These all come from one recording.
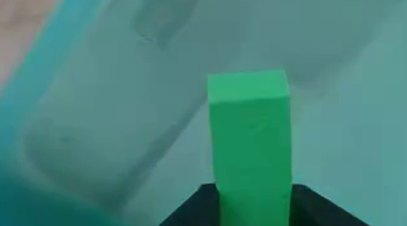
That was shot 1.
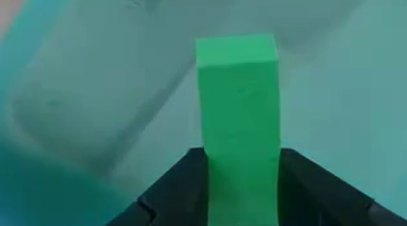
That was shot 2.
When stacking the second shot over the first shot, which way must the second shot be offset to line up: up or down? Down.
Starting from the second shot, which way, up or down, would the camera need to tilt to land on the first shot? Up.
